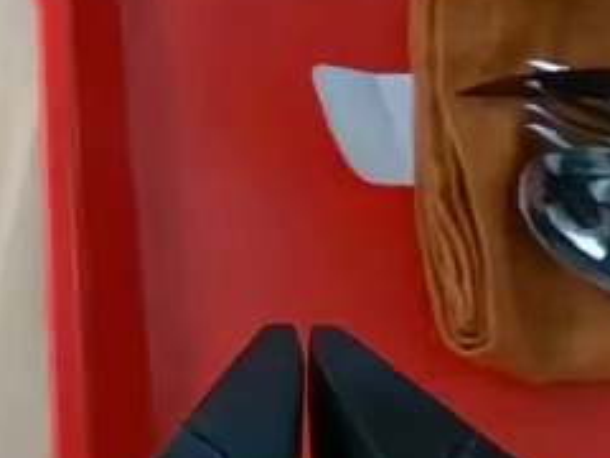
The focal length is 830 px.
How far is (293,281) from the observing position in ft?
0.73

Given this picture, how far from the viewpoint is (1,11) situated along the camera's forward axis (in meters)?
0.24

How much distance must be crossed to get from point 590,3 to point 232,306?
0.13 m

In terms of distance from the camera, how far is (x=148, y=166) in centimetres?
23.0

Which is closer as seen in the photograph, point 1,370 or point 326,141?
point 1,370

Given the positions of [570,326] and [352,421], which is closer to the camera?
[352,421]

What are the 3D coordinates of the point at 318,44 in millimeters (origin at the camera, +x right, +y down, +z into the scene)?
(3, -55, 246)

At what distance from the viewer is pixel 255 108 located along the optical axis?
23.8 cm

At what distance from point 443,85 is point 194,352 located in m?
0.10

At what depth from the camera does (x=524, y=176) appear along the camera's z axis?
223 mm

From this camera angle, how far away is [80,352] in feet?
0.66

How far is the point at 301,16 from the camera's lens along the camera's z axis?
0.25 metres

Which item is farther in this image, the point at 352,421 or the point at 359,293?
the point at 359,293

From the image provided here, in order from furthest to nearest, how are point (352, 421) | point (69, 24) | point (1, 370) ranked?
point (69, 24)
point (1, 370)
point (352, 421)

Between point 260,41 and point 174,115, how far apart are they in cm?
3.5

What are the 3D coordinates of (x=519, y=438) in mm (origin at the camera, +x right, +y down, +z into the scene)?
(54, 54, 216)

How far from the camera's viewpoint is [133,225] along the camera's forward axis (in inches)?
8.80

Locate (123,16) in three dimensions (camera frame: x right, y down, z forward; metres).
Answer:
(-0.055, -0.064, 0.245)

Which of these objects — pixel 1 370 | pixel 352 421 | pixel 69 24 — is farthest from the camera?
pixel 69 24

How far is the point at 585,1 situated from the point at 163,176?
0.427 feet

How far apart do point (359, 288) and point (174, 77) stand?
82 millimetres

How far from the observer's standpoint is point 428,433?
2.97 inches

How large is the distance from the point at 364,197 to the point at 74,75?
89 mm
